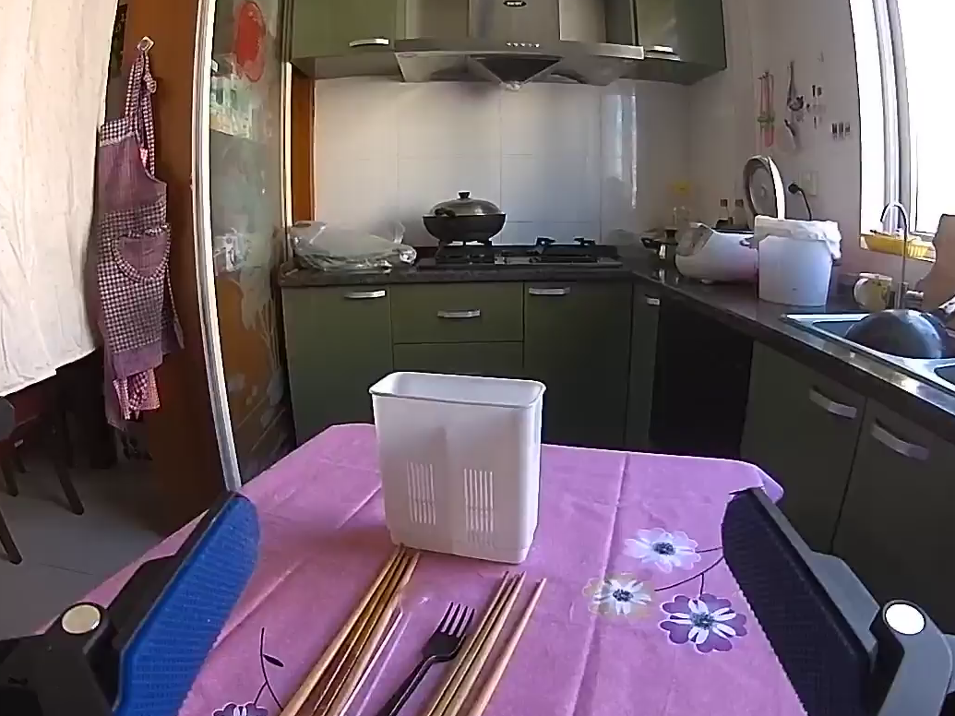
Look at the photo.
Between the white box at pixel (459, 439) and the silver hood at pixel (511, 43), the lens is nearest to the white box.
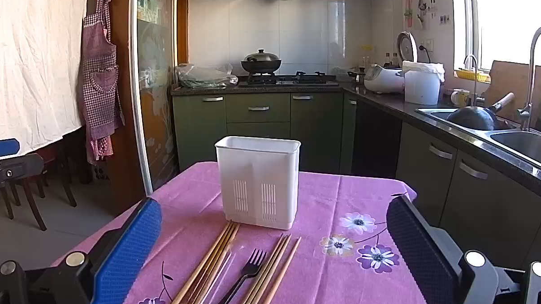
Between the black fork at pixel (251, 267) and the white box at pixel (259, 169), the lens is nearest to the black fork.
